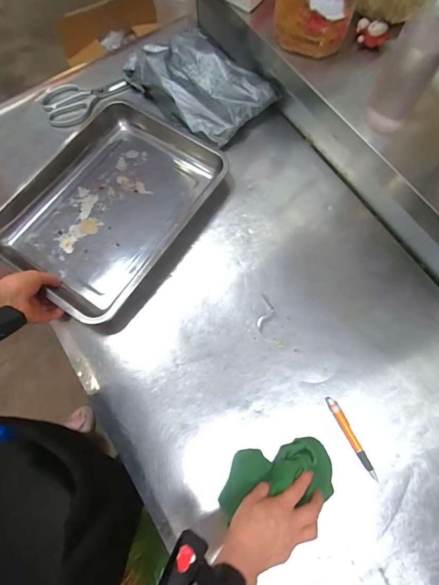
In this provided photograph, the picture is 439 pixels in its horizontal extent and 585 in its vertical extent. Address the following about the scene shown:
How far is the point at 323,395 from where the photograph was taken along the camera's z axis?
0.529m

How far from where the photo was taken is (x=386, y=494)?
1.608ft

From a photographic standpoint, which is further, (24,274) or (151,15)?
(151,15)

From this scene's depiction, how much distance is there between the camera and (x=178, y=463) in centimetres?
49.7

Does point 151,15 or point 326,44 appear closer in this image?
point 326,44

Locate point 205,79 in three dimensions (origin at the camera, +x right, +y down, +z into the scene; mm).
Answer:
(-26, -414, 648)

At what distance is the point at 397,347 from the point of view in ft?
1.780

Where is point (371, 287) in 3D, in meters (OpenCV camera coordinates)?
(0.262, -0.008, 0.570)

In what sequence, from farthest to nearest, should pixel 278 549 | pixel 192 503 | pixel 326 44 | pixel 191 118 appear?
pixel 191 118
pixel 326 44
pixel 192 503
pixel 278 549

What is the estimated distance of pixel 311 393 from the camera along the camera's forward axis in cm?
53.1

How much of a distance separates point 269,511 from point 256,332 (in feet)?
0.833

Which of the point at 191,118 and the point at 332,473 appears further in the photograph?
the point at 191,118

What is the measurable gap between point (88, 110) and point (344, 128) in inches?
20.03

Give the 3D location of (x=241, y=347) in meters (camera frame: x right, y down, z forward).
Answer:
(0.037, 0.092, 0.559)

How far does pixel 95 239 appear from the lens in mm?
609

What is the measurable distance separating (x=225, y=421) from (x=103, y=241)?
14.86 inches

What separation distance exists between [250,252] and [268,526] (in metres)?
0.410

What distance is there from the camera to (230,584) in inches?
14.03

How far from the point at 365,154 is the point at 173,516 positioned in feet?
2.099

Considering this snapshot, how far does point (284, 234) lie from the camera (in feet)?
2.007

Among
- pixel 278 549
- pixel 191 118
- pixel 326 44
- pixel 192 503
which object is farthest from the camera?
pixel 191 118

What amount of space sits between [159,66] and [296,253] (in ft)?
1.475

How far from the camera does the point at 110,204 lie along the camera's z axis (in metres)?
0.633
